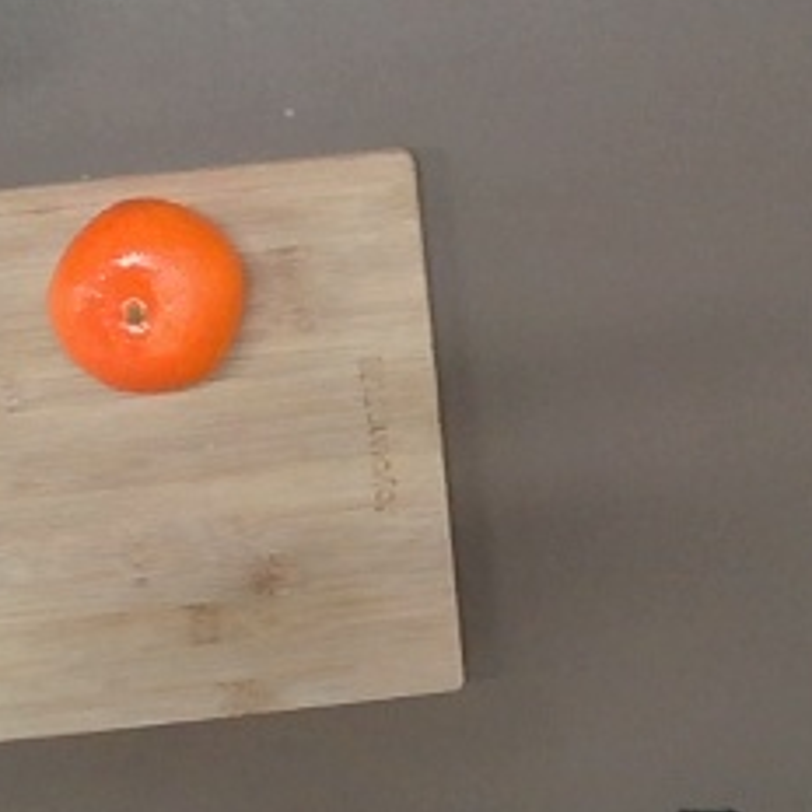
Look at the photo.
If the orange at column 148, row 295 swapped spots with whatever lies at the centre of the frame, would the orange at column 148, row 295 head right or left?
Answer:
right
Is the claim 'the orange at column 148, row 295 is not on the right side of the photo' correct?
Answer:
yes
